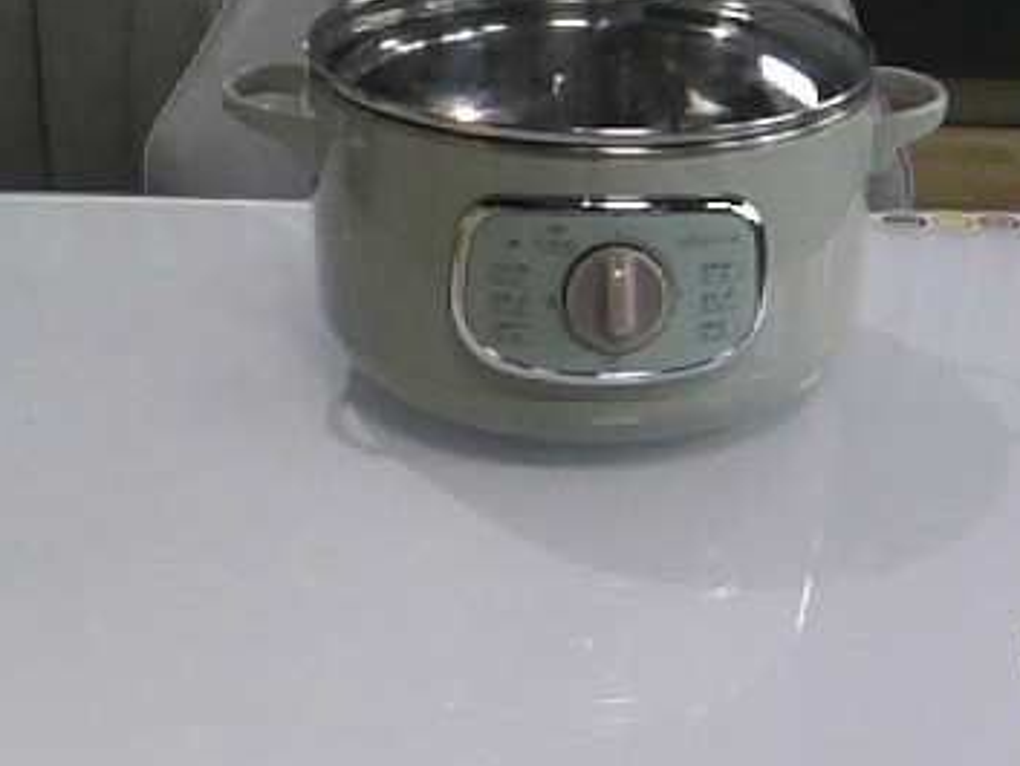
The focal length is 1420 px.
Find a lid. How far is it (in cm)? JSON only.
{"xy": [596, 50], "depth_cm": 56.4}
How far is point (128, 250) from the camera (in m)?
0.77
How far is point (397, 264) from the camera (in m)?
0.56
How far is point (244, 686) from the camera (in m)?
0.48
